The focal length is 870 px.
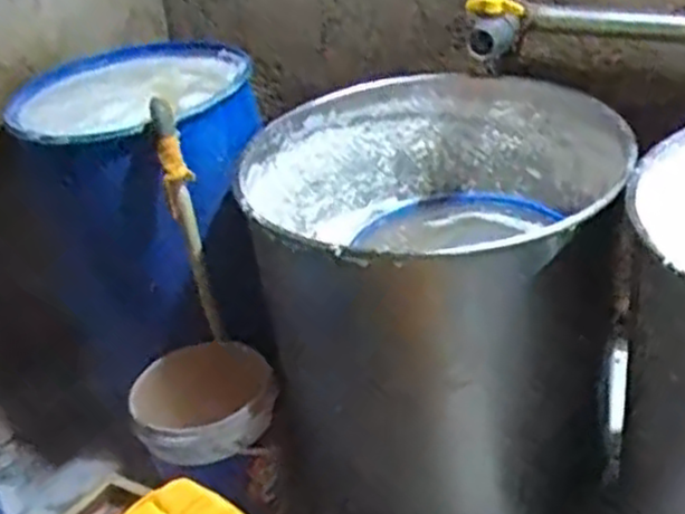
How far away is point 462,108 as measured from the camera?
2.08 meters

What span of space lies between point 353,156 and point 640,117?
656 mm

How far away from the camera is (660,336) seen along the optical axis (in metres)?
1.52

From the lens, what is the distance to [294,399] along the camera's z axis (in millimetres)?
1810

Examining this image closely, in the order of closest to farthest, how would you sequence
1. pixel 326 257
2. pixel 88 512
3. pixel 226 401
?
pixel 88 512 → pixel 326 257 → pixel 226 401

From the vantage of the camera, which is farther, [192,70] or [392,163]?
[392,163]

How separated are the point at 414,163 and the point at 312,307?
0.67 m

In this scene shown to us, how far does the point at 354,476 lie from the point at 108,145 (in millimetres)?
911

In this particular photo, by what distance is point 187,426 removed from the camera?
184.7cm

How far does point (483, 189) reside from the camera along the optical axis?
7.011 ft

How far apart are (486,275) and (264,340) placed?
461 mm

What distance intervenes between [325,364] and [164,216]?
1.895 feet

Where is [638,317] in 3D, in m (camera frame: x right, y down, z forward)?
(0.531, 0.109, 1.541)

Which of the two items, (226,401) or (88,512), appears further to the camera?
(226,401)

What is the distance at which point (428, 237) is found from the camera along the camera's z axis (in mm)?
2126

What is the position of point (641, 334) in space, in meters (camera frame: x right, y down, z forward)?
(0.540, 0.140, 1.549)

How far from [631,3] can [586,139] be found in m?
0.31

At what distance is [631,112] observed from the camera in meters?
1.89

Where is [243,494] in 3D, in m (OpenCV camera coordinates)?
(-0.224, 0.536, 1.965)

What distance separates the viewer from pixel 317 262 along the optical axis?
1.52 meters

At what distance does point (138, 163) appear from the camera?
76.21 inches

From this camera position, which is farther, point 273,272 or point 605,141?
point 605,141

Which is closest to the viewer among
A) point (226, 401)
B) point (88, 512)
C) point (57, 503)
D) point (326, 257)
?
point (88, 512)
